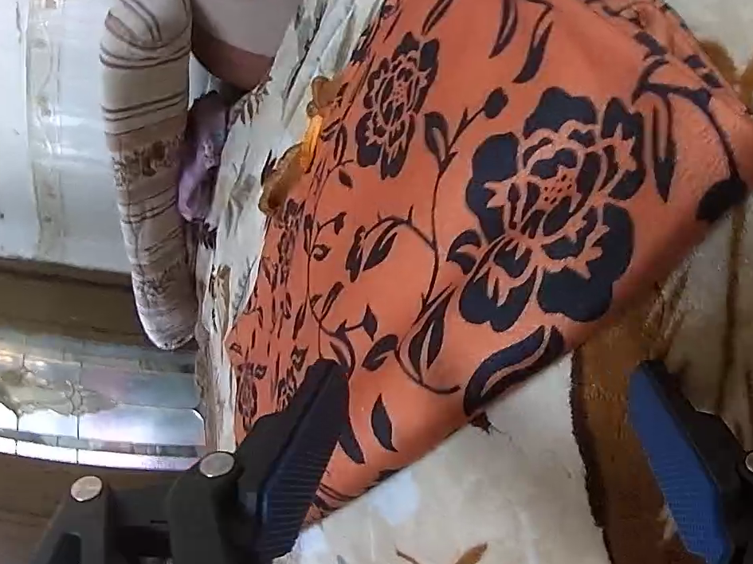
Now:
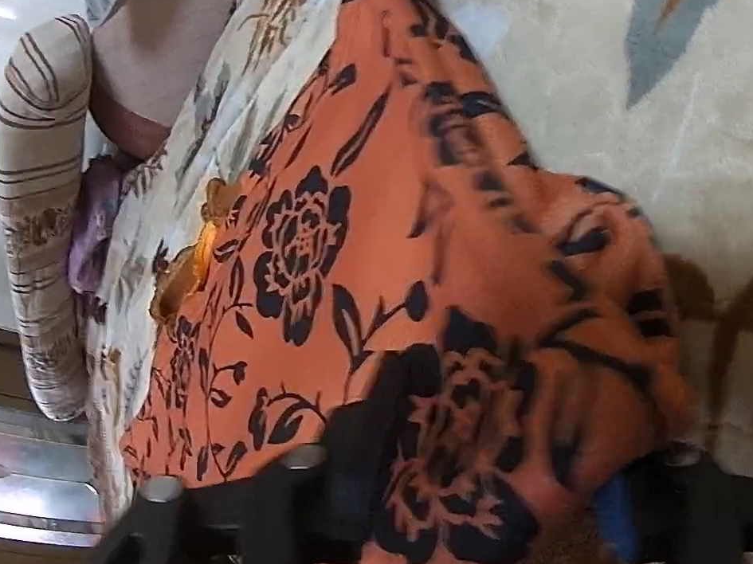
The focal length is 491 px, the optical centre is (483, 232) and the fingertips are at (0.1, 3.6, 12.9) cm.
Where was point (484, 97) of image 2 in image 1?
out of view
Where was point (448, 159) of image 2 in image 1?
out of view
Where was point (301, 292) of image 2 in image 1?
[397, 135]
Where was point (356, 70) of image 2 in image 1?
out of view
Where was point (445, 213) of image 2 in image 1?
[541, 19]
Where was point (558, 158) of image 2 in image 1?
out of view
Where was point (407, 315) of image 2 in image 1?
[485, 116]
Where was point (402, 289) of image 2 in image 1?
[483, 97]
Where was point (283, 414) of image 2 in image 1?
[378, 239]
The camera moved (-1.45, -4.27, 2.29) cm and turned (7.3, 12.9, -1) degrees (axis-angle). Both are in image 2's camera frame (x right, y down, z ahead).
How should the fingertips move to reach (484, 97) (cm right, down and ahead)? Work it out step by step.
Same point in image 1: out of view, so can't triangulate
Estimated depth: about 16.0 cm
Right of the camera = (x - centre x) * depth / focal length = (484 - 483) * 16.0 / 491 = 0.0 cm
Down from the camera = (y - centre y) * depth / focal length = (97 - 232) * 16.0 / 491 = -4.4 cm
From the fingertips = (right, down, depth) - fingertips = (0.0, -4.4, 16.0) - (0.1, 3.6, 12.9) = (-0.1, -8.0, 3.1) cm
Would closing now pinch that exact spot? no
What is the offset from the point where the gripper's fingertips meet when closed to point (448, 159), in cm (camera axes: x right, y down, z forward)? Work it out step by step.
Same point in image 1: out of view, so can't triangulate
Estimated depth: about 14.3 cm
Right of the camera = (x - centre x) * depth / focal length = (448 - 483) * 14.3 / 491 = -1.0 cm
Down from the camera = (y - centre y) * depth / focal length = (159 - 232) * 14.3 / 491 = -2.1 cm
From the fingertips = (right, down, depth) - fingertips = (-1.0, -2.1, 14.3) - (0.1, 3.6, 12.9) = (-1.1, -5.7, 1.4) cm
Would closing now pinch that exact spot? no
